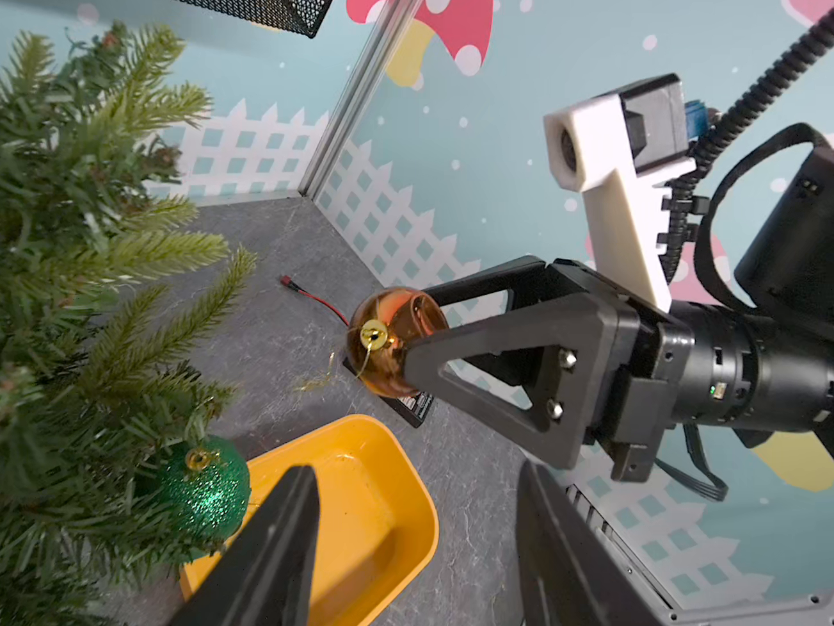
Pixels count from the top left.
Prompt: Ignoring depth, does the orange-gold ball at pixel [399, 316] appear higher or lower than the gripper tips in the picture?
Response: higher

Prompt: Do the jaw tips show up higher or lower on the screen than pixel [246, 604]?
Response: higher

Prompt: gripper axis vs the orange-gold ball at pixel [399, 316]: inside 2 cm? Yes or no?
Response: yes

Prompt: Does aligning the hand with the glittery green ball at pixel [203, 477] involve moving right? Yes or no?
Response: no

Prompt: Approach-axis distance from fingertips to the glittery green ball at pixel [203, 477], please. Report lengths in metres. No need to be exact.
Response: 0.09 m

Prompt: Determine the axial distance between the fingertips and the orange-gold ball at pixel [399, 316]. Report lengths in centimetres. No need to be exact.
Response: 10 cm

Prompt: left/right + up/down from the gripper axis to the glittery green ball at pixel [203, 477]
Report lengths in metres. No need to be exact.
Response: 0.10 m left, then 0.08 m down

